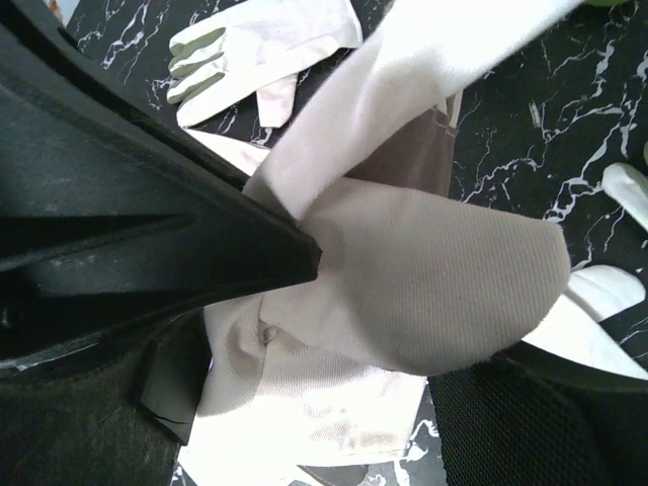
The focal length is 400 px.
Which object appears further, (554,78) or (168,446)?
(554,78)

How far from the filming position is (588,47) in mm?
383

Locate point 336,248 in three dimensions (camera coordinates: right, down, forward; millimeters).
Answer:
(3, 0, 102)

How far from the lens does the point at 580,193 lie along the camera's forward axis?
1.205 ft

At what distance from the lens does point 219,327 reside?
0.117 m

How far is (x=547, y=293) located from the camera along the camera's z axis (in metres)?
0.082

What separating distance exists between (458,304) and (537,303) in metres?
0.016

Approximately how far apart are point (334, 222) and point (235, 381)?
6.1 centimetres

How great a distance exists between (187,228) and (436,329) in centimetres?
6.2

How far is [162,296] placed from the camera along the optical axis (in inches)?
3.91

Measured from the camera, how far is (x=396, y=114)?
83 millimetres

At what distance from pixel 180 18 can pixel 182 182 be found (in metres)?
0.559

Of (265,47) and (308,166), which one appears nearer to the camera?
(308,166)

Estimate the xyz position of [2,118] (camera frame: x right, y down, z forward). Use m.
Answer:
(-0.061, -0.024, 0.075)

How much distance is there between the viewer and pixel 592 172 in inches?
14.44

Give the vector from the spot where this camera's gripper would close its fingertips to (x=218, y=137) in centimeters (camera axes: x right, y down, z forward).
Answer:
(-12.7, -15.3, 33.2)

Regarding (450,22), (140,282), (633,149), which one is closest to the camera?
(450,22)

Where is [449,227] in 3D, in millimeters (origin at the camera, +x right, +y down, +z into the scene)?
(28, -5, 89)

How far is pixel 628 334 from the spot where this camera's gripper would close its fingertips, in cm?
33.3

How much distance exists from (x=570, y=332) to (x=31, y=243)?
0.389 m

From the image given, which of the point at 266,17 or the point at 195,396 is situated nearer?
the point at 195,396

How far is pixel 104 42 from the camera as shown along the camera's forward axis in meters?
0.566

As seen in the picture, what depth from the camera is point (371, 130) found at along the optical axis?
84 millimetres

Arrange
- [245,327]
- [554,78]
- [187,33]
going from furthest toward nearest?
[187,33]
[554,78]
[245,327]

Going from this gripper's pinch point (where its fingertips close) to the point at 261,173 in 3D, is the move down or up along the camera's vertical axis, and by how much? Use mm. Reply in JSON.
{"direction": "up", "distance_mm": 37}

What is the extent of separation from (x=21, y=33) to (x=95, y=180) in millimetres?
35

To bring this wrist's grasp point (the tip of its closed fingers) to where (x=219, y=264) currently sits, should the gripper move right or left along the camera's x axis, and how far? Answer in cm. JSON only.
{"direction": "left", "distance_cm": 2.4}
